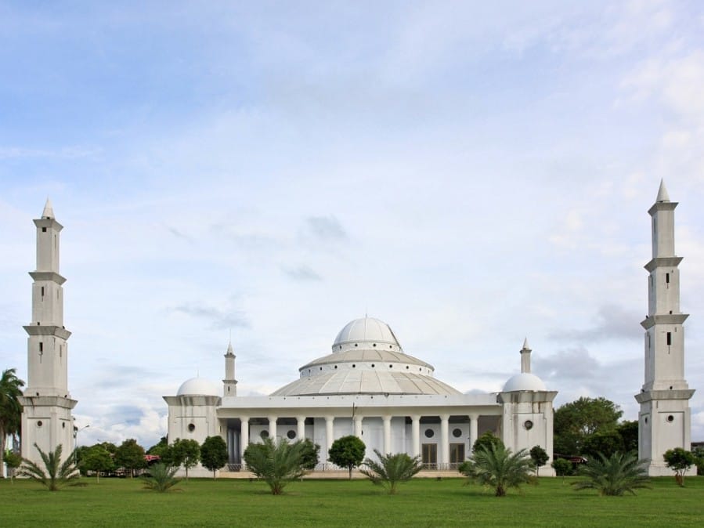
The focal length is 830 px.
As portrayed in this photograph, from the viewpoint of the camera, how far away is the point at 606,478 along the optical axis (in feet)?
105

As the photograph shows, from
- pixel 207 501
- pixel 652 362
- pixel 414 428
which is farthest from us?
pixel 414 428

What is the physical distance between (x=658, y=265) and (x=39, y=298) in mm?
42294

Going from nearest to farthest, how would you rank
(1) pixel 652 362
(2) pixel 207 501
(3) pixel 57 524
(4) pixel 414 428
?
(3) pixel 57 524
(2) pixel 207 501
(1) pixel 652 362
(4) pixel 414 428

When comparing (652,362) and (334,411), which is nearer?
(652,362)

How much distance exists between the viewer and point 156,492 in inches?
1441

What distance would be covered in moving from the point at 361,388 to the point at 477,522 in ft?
162

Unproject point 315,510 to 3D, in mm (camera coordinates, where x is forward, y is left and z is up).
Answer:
(25733, 1112, -7608)

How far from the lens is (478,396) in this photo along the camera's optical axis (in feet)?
218

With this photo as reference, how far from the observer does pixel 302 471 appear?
35.2m

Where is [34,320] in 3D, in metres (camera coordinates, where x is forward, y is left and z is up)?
(57.02, 21.71, -3.89)

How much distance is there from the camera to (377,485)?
39500mm

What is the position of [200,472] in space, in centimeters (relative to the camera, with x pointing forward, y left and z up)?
(6331, 1154, -1586)

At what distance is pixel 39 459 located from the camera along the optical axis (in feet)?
183

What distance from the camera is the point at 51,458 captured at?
3746cm

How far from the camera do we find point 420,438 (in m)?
69.8

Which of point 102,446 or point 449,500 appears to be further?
point 102,446

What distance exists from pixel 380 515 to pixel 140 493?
1602 cm

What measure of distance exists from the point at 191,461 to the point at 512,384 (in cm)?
2571

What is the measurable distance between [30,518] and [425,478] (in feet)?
123

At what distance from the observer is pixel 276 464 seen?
3378 cm

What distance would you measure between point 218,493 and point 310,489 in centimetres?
527
